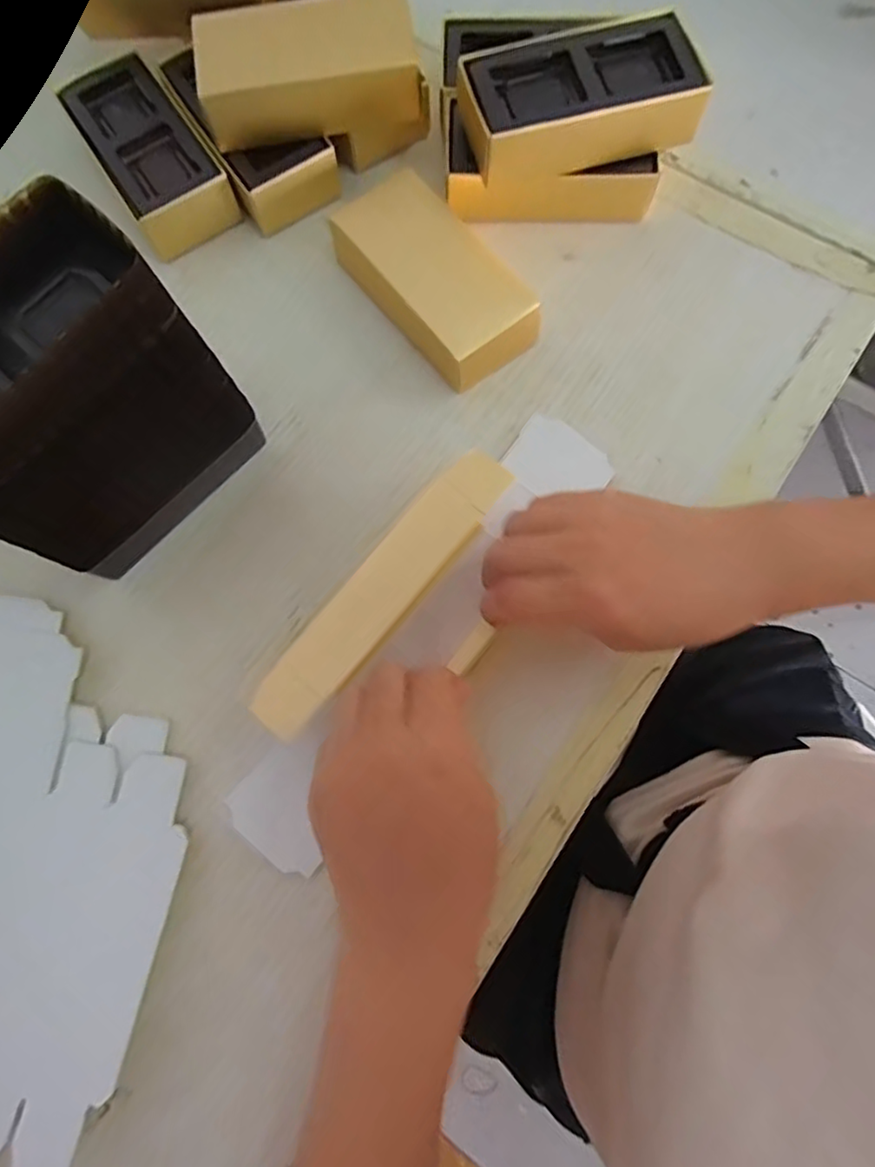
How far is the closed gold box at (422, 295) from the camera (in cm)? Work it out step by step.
Opposite edges: (361, 196), (511, 361)
Physical size: about 12.0 cm
Size in pixels = sqrt((511 - 361)^2 + (361 - 196)^2) = 223 px
Focal length: about 610 px
Depth = focal length * physical size / size in pixels = 610 * 12.0 / 223 = 32.8 cm
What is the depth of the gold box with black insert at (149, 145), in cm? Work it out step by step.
Opposite edges: (98, 67), (207, 241)
Physical size: about 12.0 cm
Size in pixels = sqrt((207 - 98)^2 + (241 - 67)^2) = 205 px
Depth = focal length * physical size / size in pixels = 610 * 12.0 / 205 = 35.7 cm
